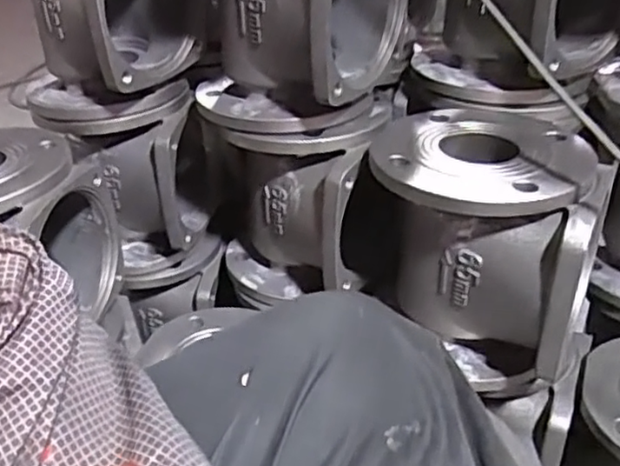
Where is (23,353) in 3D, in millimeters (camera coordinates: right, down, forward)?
(-113, 48, 254)

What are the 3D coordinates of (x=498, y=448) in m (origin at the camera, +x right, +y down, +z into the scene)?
(0.099, 0.114, 0.370)

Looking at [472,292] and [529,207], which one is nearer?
[529,207]

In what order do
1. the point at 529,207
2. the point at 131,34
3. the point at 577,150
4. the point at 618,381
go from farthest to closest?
1. the point at 131,34
2. the point at 618,381
3. the point at 577,150
4. the point at 529,207

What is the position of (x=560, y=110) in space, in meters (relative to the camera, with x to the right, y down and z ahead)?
(0.231, -0.114, 0.650)

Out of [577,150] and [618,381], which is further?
[618,381]

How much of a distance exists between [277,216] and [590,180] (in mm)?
289

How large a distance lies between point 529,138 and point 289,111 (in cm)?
21.3

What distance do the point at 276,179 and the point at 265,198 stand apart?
0.110 feet

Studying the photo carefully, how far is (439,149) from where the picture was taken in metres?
0.583

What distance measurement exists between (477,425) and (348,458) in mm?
105

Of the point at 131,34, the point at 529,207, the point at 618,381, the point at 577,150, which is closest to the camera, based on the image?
the point at 529,207

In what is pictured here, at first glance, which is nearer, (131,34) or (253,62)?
(253,62)

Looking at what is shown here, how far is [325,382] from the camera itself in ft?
0.976

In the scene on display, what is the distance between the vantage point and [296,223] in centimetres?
66.8

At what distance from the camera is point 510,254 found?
556 mm

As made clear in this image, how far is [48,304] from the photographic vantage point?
0.881 feet

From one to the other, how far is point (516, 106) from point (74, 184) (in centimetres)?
42.2

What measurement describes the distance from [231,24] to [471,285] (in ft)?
1.071

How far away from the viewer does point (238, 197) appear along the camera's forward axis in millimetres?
834

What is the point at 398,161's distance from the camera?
1.882ft

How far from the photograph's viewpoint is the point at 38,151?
0.606 m

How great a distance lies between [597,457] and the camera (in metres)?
0.790
